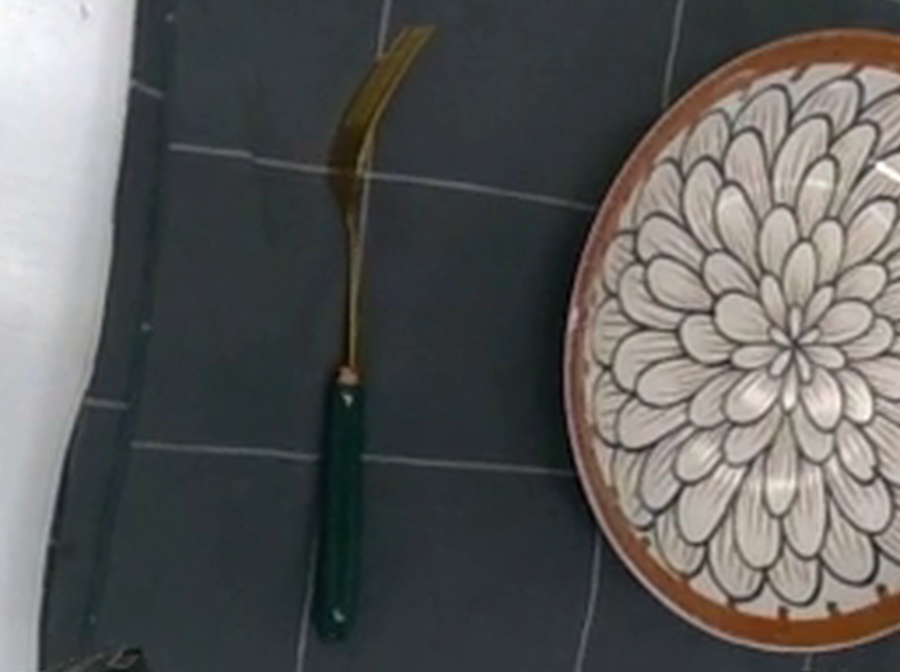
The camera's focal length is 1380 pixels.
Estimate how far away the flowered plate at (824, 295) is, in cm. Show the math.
True size: about 20.5 cm
Opposite edges: (824, 33), (824, 645)
Size in the image = 645 - 33 = 612 px
Depth = focal length * true size / size in the image = 1380 * 20.5 / 612 = 46.2 cm
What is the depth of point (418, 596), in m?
0.450
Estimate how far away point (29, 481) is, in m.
0.400
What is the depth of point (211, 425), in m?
0.410
